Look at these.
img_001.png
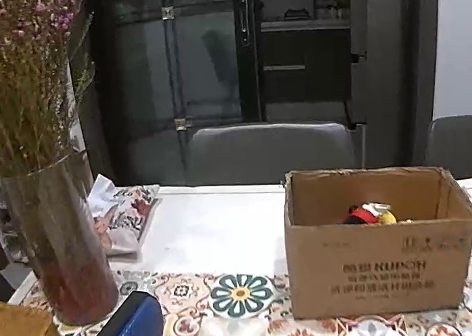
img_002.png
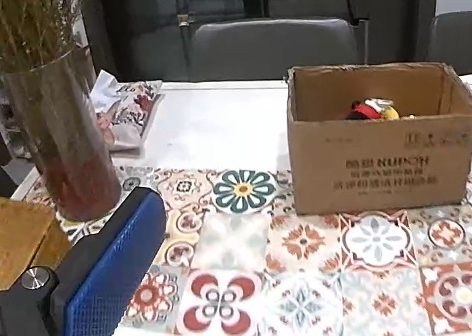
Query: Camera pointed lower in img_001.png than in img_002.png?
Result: No.
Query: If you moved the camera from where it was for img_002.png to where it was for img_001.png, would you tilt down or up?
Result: Up.
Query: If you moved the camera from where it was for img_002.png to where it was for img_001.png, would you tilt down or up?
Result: Up.
